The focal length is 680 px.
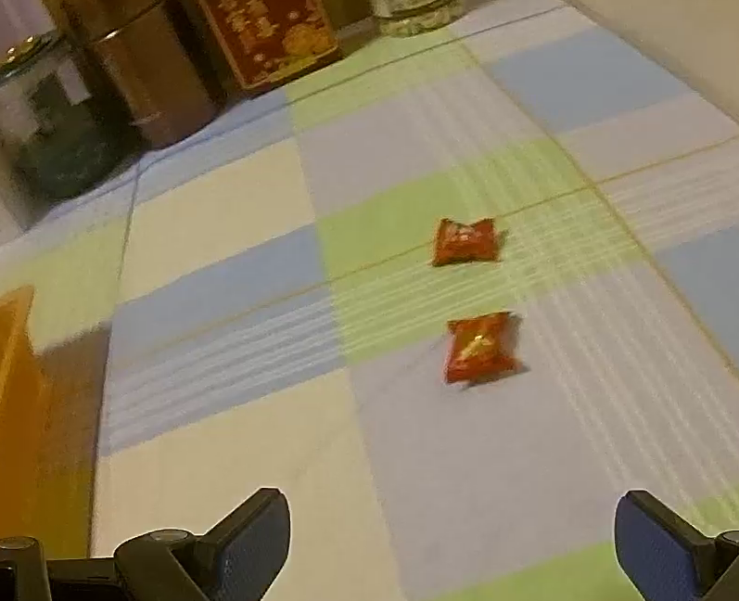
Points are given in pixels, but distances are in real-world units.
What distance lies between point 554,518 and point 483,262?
0.171 meters

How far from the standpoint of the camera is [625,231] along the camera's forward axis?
1.236ft

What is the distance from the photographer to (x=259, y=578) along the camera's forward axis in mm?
109

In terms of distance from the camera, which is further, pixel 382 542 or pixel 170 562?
pixel 382 542

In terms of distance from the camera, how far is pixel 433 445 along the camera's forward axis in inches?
12.64

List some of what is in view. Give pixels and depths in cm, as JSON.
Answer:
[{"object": "checked cloth", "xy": [233, 213], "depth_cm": 54.6}]

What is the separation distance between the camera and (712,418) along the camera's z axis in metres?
0.274

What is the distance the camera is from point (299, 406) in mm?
371

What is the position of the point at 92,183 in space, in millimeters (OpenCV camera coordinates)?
(-298, -126, 695)

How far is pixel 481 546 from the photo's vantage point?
0.275m

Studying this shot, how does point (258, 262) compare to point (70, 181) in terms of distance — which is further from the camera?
point (70, 181)

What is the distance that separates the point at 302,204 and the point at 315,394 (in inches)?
7.40

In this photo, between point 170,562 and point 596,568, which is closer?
point 170,562

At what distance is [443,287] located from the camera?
39.7 cm

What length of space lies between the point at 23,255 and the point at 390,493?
519 mm

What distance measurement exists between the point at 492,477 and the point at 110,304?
1.146 ft

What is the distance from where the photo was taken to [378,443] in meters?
0.334

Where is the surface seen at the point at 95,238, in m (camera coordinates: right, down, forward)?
(-0.258, -0.059, 0.613)
